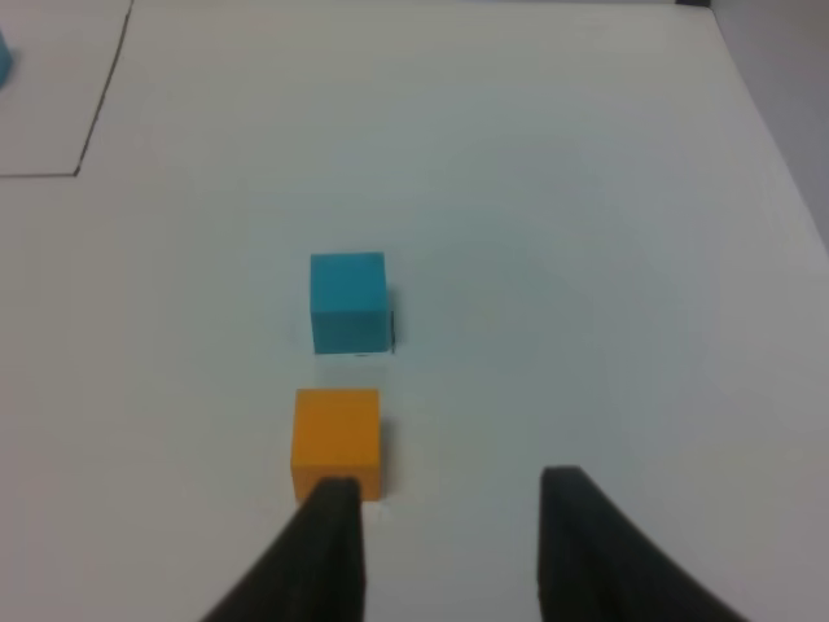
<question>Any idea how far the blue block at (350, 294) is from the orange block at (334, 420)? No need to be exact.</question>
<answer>7 cm.</answer>
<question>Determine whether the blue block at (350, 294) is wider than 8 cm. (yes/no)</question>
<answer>No.</answer>
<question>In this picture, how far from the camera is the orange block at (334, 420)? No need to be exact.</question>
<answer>36 cm.</answer>
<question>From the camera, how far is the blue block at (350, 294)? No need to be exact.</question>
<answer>40 cm.</answer>
